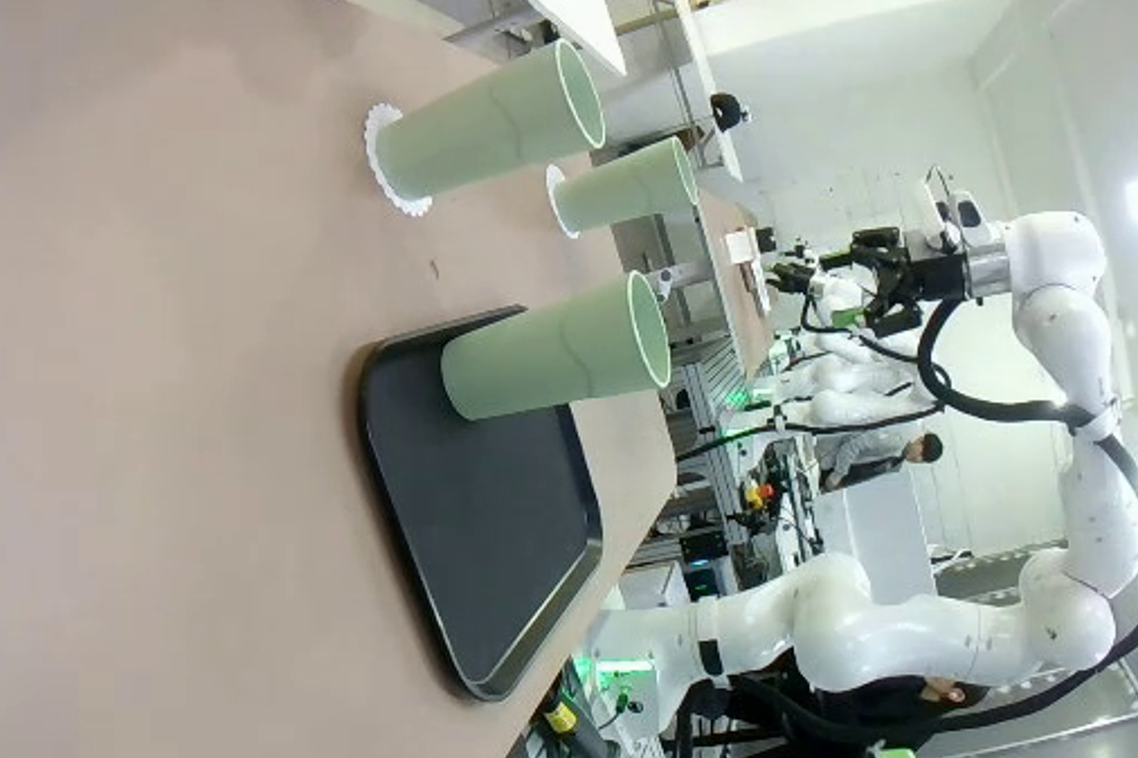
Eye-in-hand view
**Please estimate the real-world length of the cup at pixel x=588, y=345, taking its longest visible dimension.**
17.1 cm, roughly.

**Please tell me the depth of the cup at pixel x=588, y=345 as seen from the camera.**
Roughly 55.2 cm from the viewpoint.

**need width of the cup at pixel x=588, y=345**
6.8 cm

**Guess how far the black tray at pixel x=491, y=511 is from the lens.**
Around 63.2 cm.

